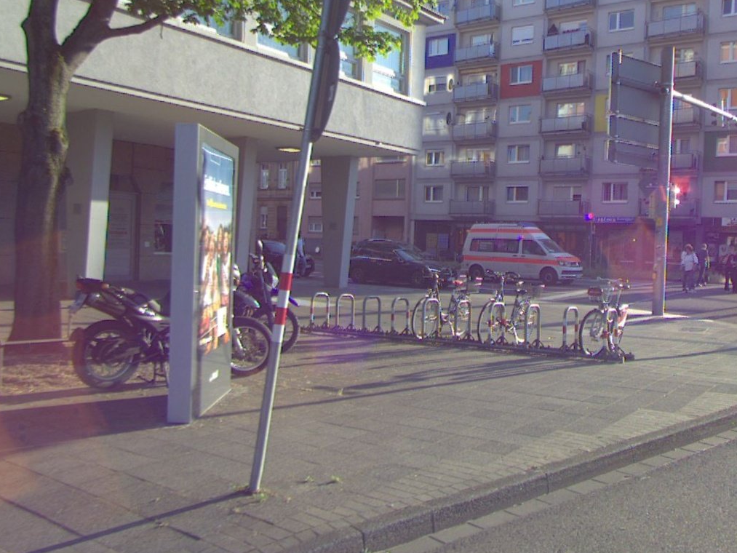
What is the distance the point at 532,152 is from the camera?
50.8 metres

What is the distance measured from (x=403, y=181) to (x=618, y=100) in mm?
42388

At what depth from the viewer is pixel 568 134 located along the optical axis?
161 feet

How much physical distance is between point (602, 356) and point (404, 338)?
3.30 m

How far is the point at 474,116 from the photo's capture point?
54515mm

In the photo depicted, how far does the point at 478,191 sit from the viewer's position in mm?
54788

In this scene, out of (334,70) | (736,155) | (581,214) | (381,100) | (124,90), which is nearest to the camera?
(334,70)

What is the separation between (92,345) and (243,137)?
42.2 feet

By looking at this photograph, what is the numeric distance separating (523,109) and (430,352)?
160ft

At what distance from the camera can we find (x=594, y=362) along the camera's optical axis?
8972 mm

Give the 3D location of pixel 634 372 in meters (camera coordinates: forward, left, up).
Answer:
(8.15, -3.08, -1.07)

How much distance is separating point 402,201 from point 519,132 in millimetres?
11334

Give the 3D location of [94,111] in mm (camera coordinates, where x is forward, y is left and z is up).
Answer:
(15926, 5768, 3389)

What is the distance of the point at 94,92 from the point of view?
14461mm

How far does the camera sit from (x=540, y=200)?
49763mm

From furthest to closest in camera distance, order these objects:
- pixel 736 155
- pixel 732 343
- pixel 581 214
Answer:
1. pixel 581 214
2. pixel 736 155
3. pixel 732 343

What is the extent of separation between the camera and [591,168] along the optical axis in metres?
48.0

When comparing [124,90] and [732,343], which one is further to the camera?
[124,90]

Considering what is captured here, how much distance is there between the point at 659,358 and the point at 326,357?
4.44 metres

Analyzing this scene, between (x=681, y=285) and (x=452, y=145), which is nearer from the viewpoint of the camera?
(x=681, y=285)

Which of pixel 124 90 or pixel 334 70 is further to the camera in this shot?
pixel 124 90

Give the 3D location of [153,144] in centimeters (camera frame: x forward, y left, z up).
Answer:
(2216, 634, 380)

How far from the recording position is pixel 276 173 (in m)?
67.4
